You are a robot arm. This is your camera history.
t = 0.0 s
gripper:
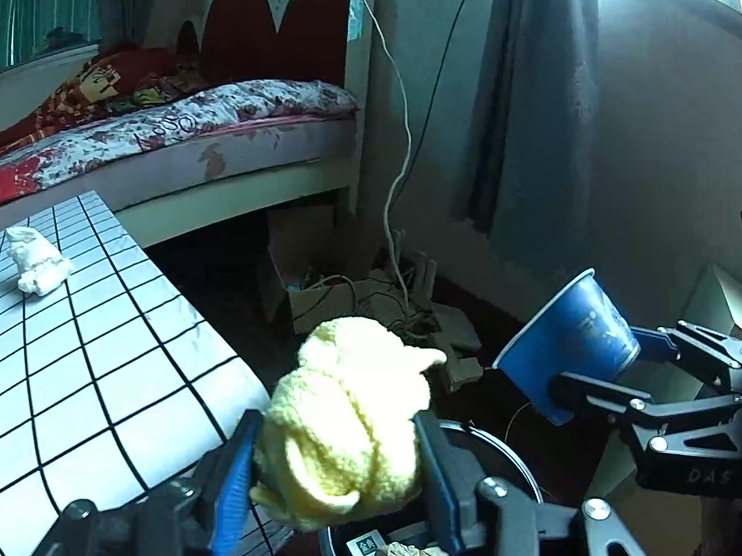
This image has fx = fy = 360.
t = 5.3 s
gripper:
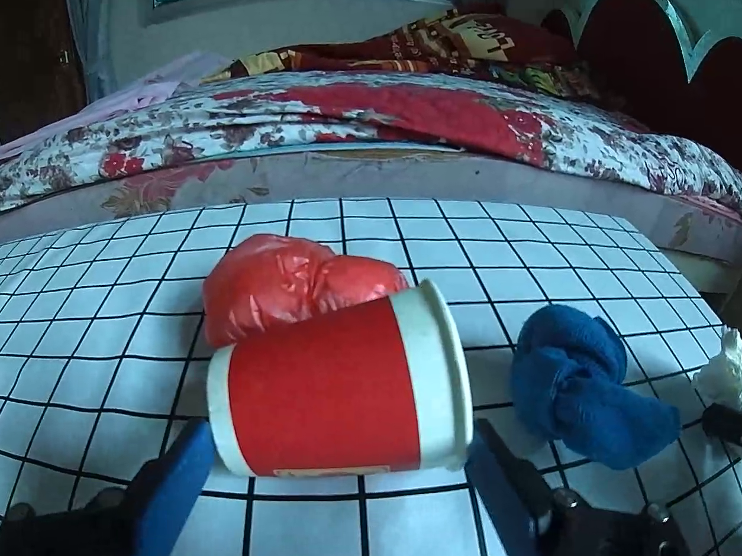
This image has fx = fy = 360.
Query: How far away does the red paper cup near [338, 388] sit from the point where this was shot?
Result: Roughly 10 centimetres.
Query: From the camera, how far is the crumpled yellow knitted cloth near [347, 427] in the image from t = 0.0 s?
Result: Roughly 9 centimetres.
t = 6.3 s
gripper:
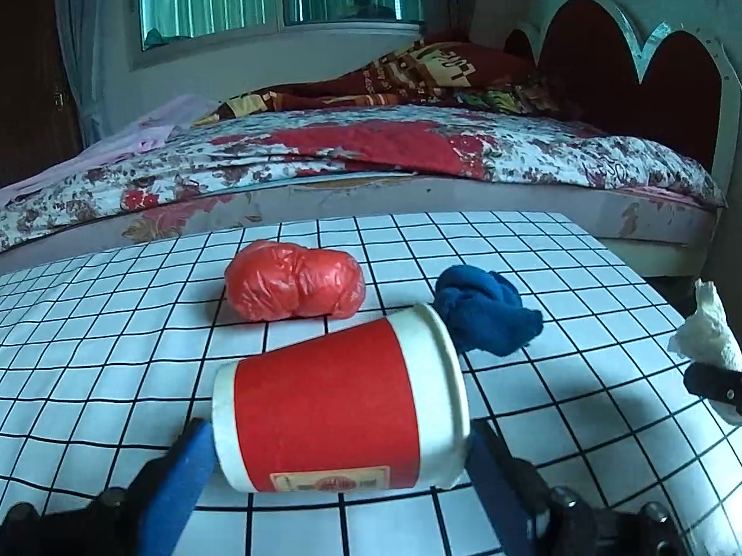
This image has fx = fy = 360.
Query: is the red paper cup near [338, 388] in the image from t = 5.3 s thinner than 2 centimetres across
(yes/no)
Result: No.
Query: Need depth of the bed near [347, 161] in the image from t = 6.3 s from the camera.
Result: Roughly 46 centimetres.
